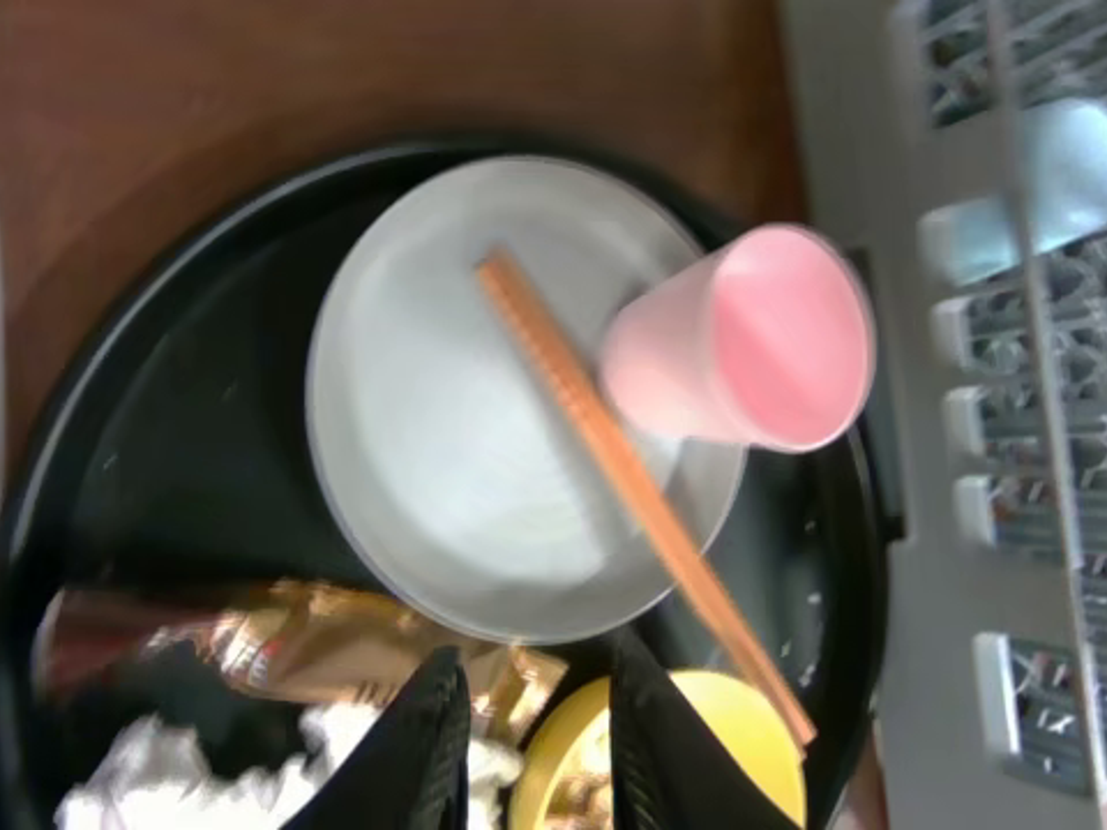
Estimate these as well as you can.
To bring the light-blue cup at (1085, 174) to the horizontal middle of the image, push it to the left.
To place the white plate at (485, 522) at the yellow bowl at (732, 704), the robot would have to move it horizontally to the right in the image.
For the light-blue cup at (1085, 174) to get to the pink cup at (716, 388), it must be dragged across the image to the left.
